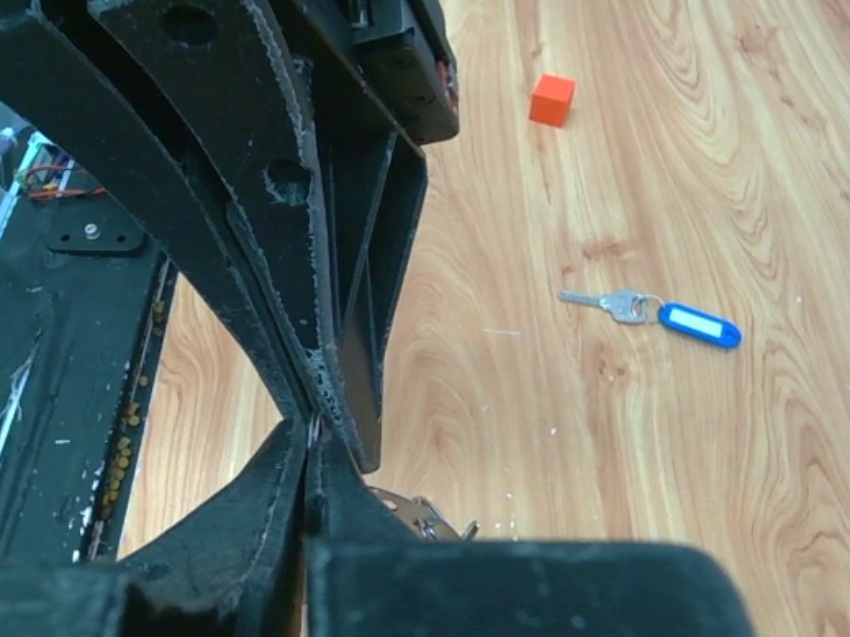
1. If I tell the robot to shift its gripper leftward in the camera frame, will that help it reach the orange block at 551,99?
no
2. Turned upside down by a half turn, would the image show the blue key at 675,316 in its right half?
no
